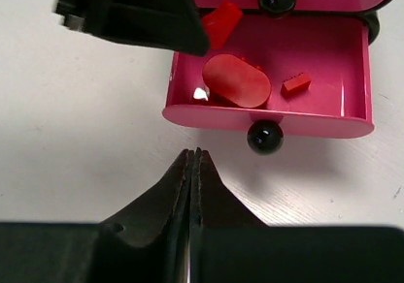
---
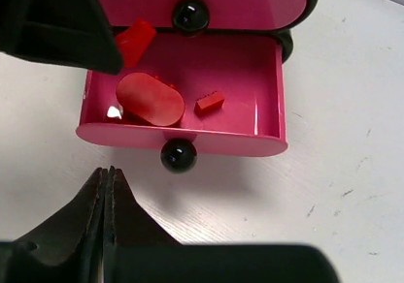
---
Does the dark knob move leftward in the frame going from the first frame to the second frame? Yes.
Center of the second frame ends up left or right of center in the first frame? Right.
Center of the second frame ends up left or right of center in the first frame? Right.
